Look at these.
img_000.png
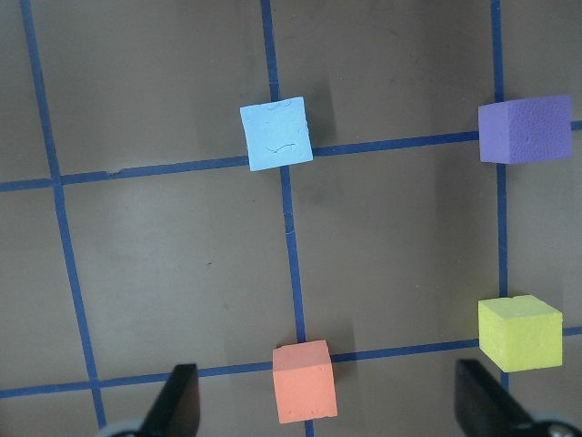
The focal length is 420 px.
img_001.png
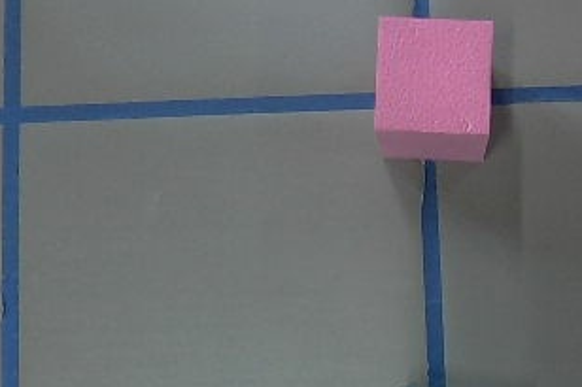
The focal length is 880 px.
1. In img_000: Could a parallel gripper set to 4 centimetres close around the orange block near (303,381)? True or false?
False
